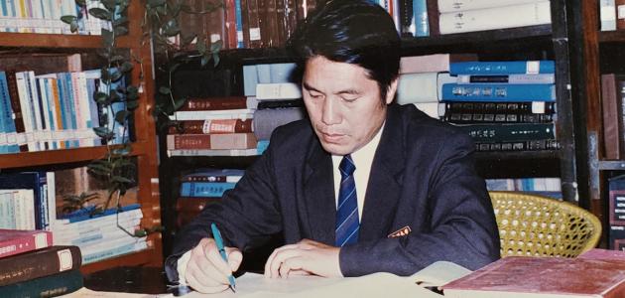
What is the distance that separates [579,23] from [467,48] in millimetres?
530

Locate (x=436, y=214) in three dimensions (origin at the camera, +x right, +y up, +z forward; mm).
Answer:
(257, -135, 1707)

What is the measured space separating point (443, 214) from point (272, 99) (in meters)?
1.68

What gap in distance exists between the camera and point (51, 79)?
3059 mm

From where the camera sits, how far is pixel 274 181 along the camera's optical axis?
2.08m

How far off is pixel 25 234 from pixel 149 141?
6.65 feet

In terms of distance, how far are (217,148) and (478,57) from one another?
111cm

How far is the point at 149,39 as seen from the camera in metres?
3.38

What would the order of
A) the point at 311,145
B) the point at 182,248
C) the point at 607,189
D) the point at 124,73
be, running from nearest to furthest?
1. the point at 182,248
2. the point at 311,145
3. the point at 607,189
4. the point at 124,73

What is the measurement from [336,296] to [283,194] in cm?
90

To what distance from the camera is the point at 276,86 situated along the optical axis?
326cm

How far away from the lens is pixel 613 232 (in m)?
2.70

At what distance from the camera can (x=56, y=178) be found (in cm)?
318

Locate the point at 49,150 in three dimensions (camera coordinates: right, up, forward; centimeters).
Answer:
(-96, -1, 299)

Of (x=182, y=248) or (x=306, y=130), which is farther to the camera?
(x=306, y=130)

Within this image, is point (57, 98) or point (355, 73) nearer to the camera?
point (355, 73)

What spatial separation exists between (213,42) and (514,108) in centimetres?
122

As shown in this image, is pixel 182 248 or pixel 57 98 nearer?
pixel 182 248

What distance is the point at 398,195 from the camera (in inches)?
74.7

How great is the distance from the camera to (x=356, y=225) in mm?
1909

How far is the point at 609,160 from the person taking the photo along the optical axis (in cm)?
271

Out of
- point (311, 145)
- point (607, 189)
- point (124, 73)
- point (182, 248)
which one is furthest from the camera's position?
point (124, 73)

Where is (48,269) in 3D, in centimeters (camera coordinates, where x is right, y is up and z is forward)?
(-44, -20, 138)
